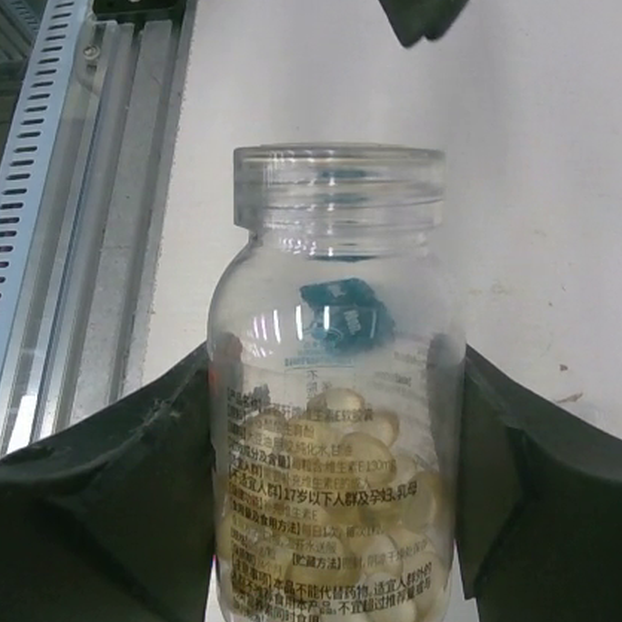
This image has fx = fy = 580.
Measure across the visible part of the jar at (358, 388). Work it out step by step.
Physical size ≈ 4.7 cm
Endpoints: (212, 388), (460, 388)
Size in pixels = 460 - 212 = 248 px
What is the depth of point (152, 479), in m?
0.081
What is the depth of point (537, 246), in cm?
32.8
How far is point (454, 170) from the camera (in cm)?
35.1
